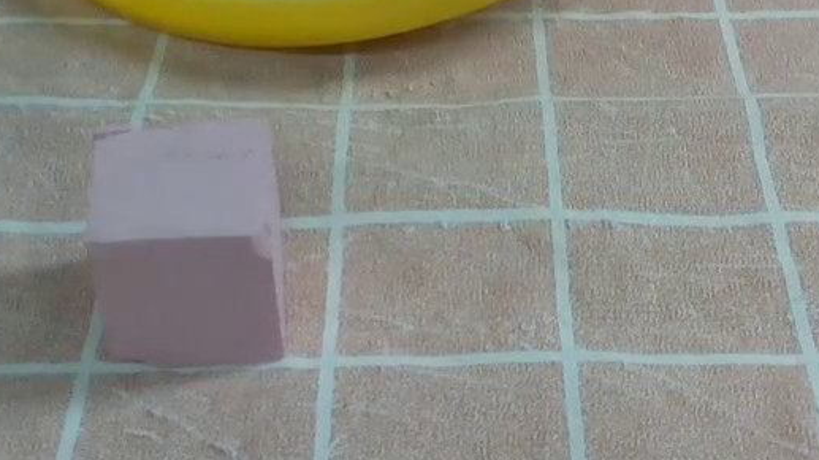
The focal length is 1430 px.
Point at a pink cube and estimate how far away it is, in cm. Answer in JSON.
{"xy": [181, 192], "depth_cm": 26.8}
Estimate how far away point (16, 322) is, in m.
0.292
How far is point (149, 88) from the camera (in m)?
0.348
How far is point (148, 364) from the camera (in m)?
0.282
